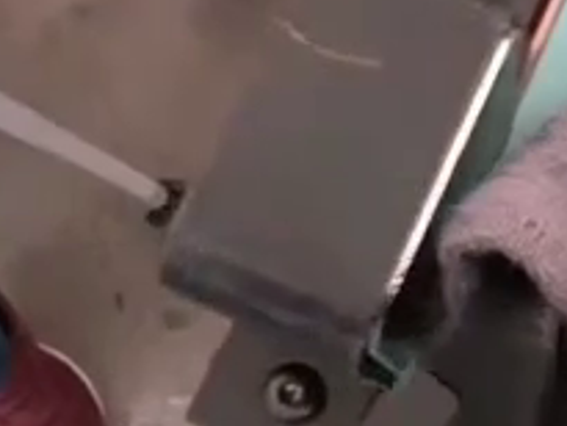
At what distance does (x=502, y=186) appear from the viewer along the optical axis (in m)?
0.103

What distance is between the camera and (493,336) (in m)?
0.077

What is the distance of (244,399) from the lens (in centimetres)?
13.9

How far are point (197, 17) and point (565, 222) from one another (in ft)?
2.864

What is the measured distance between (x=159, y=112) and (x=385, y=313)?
84.9 centimetres

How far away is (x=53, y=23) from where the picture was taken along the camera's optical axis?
3.186 ft

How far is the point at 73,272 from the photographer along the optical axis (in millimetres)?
920

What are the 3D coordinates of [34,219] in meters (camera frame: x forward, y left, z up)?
(0.938, 0.233, -0.004)

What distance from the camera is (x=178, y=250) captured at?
0.338 ft

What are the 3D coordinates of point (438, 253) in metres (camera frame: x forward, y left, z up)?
(0.100, -0.018, -0.005)

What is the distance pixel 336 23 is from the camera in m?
0.104

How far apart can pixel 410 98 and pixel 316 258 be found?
0.021 meters

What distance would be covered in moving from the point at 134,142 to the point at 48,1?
185 millimetres

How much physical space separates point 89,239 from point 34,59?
197 mm

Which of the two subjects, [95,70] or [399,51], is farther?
[95,70]

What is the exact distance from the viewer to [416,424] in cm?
6.4

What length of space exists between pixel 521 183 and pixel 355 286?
25mm

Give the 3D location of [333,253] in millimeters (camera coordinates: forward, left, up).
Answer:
(97, -6, -4)

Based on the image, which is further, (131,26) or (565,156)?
(131,26)

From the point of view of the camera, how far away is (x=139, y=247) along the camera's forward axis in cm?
91.3
